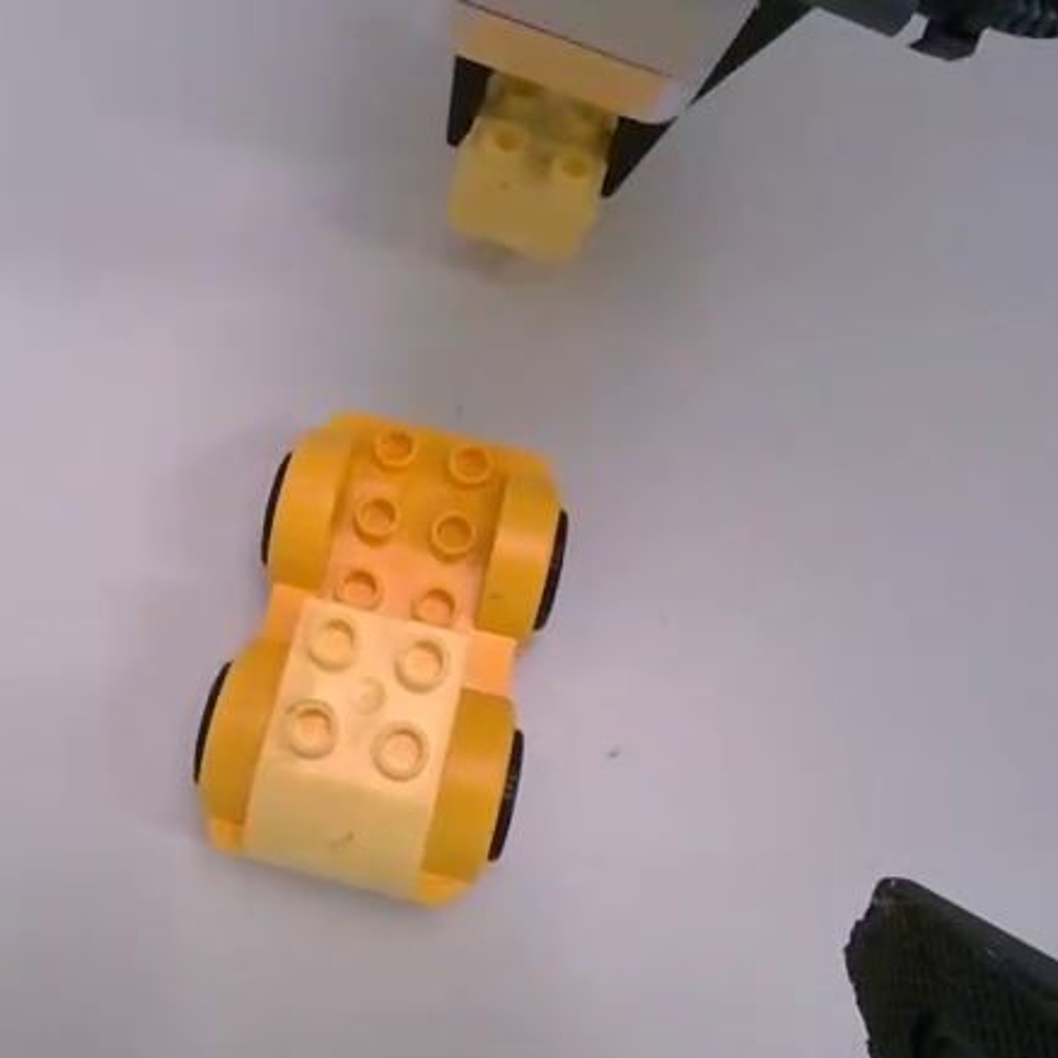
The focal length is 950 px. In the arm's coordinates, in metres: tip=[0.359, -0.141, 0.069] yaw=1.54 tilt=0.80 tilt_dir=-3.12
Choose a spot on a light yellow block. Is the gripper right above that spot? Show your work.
Light yellow block: at (346, 791)
Going straight down, the gripper lands at: (425, 928)
Error right in the picture ≈ -0.013 m
Error up in the picture ≈ 0.023 m
Picture right, in the arm's axes = (cos(yaw), sin(yaw)) = (cos(1.54), sin(1.54)) = (0.031, 1.000)
Picture up, in the arm's axes = (-sin(yaw), cos(yaw)) = (-1.000, 0.031)
Move = error right × picture right + error up × picture up = -0.013 × (0.031, 1.000) + 0.023 × (-1.000, 0.031) = (-0.023, -0.012) m
Goal = tip + move = (0.359, -0.141) + (-0.023, -0.012) = (0.336, -0.153) m
Distance to move = √((-0.023)² + (-0.012)²) = 0.026 m
Lined up (within 0.02 m)? 0.026 ≥ 0.02, so no
